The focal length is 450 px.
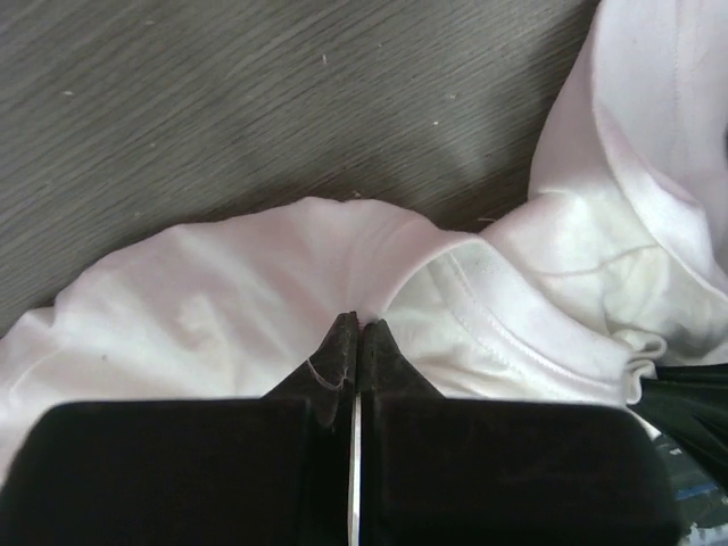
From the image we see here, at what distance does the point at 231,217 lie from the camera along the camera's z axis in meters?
0.200

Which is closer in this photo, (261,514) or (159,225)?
(261,514)

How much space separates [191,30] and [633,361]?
0.231 meters

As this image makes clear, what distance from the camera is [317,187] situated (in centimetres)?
19.5

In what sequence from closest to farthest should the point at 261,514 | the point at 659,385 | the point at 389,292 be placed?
1. the point at 261,514
2. the point at 389,292
3. the point at 659,385

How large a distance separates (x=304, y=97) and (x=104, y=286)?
0.400ft

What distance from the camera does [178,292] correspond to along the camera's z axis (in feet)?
0.648

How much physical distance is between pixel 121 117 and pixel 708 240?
232 mm

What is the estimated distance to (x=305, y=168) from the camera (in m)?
0.191

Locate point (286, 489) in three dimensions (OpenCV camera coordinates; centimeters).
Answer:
(-0.6, 1.6, 3.4)

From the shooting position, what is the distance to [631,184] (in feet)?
0.497

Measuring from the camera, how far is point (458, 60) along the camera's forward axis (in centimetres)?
17.3

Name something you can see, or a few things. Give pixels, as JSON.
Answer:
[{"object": "cloth", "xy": [347, 279]}]

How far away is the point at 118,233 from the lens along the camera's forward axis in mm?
203

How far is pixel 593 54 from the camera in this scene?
0.157 meters

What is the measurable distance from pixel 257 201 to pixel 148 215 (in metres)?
0.050

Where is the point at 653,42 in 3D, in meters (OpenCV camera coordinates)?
(0.111, -0.089, 0.169)

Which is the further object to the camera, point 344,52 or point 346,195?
point 346,195
